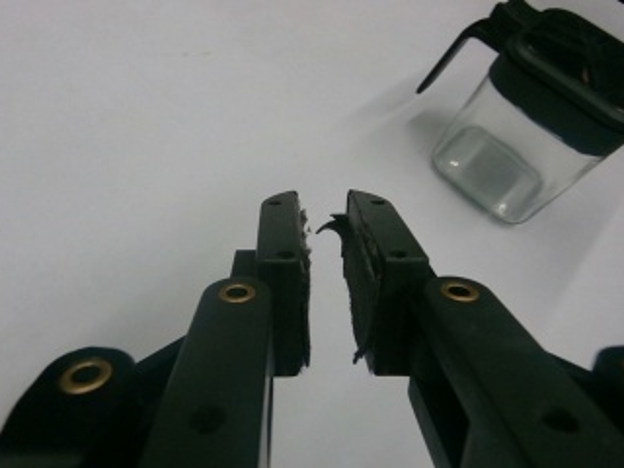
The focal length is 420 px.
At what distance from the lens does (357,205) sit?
106 mm

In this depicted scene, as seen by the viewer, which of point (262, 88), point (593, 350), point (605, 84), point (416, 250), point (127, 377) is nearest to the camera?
point (127, 377)

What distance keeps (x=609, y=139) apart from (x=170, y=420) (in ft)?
0.761

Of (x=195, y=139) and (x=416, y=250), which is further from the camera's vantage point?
(x=195, y=139)

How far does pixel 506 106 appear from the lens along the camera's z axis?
230 mm

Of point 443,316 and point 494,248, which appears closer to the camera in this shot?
point 443,316

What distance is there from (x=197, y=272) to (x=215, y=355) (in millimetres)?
139

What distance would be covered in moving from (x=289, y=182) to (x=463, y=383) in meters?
0.187

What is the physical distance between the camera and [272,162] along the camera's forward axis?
9.50 inches

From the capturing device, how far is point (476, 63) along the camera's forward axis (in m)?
0.358

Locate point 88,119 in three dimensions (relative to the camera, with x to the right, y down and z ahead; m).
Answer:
(-0.121, -0.062, 0.222)

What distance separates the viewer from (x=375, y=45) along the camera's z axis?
33.2cm

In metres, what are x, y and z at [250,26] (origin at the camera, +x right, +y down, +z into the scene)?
(-0.045, -0.151, 0.303)

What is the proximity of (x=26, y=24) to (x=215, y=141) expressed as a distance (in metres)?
0.141

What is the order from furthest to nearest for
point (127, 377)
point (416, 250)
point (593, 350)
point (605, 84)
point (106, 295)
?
1. point (593, 350)
2. point (605, 84)
3. point (106, 295)
4. point (416, 250)
5. point (127, 377)

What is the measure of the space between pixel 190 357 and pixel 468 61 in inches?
14.52

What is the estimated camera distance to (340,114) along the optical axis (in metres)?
0.279

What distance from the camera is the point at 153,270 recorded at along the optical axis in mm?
189

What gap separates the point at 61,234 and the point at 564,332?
261mm

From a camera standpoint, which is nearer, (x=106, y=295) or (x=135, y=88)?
(x=106, y=295)

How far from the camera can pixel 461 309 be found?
73mm

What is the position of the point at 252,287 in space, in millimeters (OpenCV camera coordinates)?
(-11, 10, 78)

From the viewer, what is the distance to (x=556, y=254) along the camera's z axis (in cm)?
26.4
